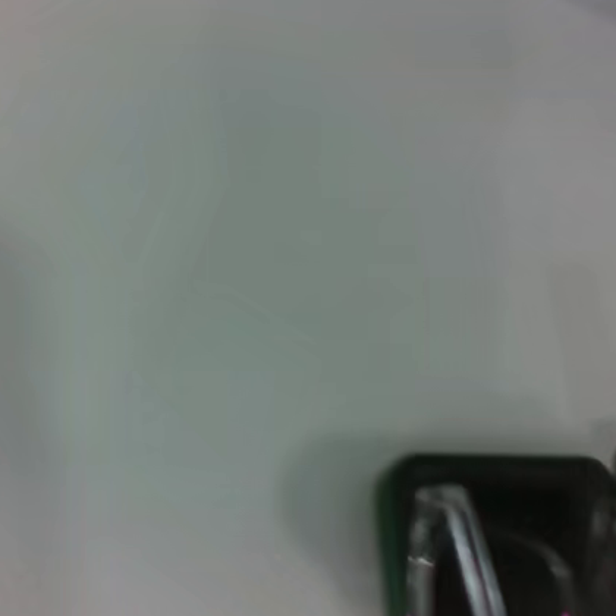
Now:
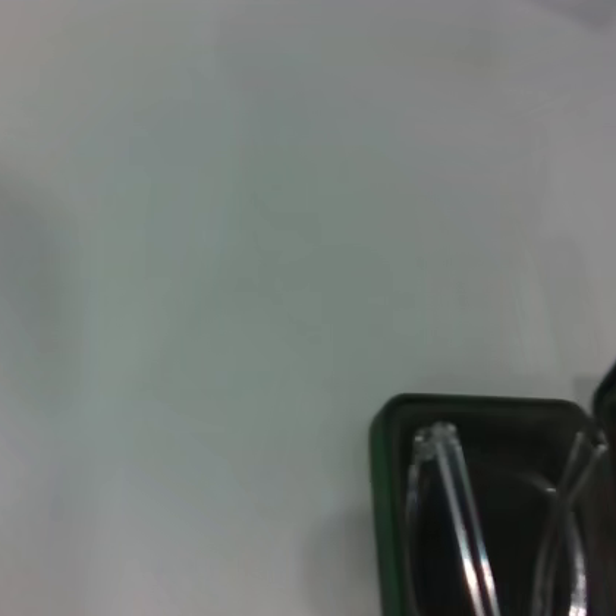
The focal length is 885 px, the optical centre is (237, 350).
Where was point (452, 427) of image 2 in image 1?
[463, 489]
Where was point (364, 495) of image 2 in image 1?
[365, 557]
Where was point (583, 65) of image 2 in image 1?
[596, 61]
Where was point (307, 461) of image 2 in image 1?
[303, 521]
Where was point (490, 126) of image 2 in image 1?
[498, 134]
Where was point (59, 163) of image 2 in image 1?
[25, 185]
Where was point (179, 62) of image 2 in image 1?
[158, 64]
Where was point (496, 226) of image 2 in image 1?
[505, 248]
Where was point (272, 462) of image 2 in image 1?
[265, 524]
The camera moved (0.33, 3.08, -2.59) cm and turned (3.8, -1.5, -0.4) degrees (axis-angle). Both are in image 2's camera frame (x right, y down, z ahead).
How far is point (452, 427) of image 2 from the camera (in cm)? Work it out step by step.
Match in image 1: (463, 489)
Lens distortion: small
With the camera's turn undone = (463, 489) rotated by (-3.8, 1.5, 0.4) degrees = (490, 553)
Shift in y = 553 - 427 = 126 px
Pixels from centre = 553 - 350 = 203 px
Depth = (focal length * move down - pixels from centre * move ahead) / shift = (885 * 3.08 - 203 * (-2.59)) / 126 = (2725.8 - (-525.77)) / 126 = 3251.57 / 126 = 25.8 cm
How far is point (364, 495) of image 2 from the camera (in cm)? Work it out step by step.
Match in image 1: (365, 557)
Lens distortion: small
With the camera's turn undone = (365, 557) rotated by (-3.8, 1.5, 0.4) degrees = (390, 622)
Shift in y = 622 - 495 = 127 px
Pixels from centre = 622 - 350 = 272 px
Depth = (focal length * move down - pixels from centre * move ahead) / shift = (885 * 3.08 - 272 * (-2.59)) / 127 = (2725.8 - (-704.48)) / 127 = 3430.28 / 127 = 27.0 cm
